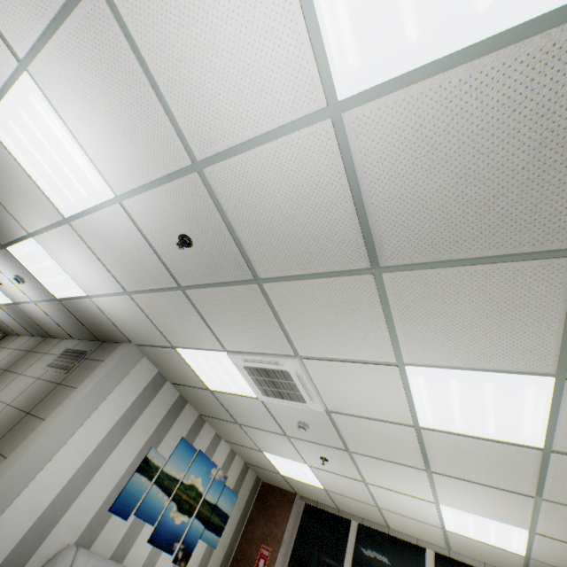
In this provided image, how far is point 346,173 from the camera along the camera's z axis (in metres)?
1.61

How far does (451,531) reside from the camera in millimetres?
4387

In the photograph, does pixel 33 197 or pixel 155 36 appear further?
pixel 33 197

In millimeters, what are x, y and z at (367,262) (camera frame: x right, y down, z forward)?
(565, -141, 1914)

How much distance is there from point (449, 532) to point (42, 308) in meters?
7.75

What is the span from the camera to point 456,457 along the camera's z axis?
300 centimetres

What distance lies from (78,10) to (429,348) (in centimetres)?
312

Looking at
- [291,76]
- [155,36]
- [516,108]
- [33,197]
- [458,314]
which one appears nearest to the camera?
[516,108]

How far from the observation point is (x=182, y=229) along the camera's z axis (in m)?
2.40

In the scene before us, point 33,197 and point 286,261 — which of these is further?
point 33,197

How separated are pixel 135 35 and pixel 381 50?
1.33 m

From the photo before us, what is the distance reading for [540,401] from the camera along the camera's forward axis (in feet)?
6.88

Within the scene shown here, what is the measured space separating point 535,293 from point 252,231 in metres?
1.81

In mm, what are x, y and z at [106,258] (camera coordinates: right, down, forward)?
(-1976, -282, 3170)

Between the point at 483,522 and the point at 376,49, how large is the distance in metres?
5.34

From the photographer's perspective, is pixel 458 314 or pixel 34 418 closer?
pixel 458 314

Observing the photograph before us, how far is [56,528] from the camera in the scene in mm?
3535

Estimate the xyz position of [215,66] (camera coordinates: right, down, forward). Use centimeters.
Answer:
(-36, -115, 151)

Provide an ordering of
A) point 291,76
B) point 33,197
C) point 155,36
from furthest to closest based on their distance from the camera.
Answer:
point 33,197 → point 155,36 → point 291,76

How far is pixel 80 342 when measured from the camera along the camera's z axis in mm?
5391

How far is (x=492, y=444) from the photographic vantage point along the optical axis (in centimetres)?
263

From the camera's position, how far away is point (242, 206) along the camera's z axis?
2.02 meters

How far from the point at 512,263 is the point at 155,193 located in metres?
2.46
